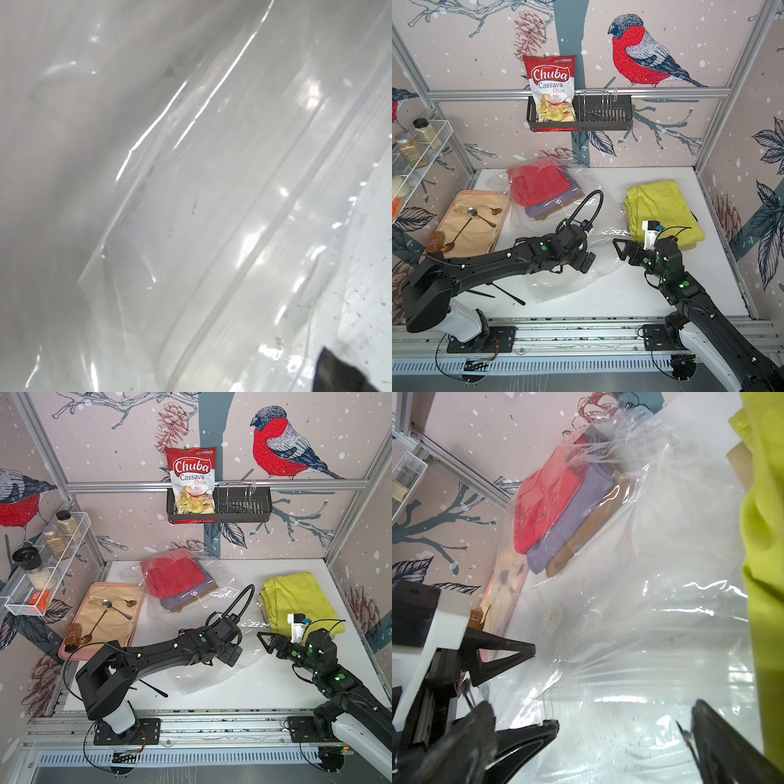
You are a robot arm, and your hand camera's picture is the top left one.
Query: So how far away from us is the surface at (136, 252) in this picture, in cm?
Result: Roughly 18.9 centimetres
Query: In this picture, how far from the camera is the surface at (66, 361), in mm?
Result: Roughly 180 millimetres
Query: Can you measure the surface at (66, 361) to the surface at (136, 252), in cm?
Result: Roughly 5.5 centimetres
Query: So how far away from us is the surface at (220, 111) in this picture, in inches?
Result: Roughly 8.0 inches
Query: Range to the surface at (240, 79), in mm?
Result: Roughly 206 millimetres
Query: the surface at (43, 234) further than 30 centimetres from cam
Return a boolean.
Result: False
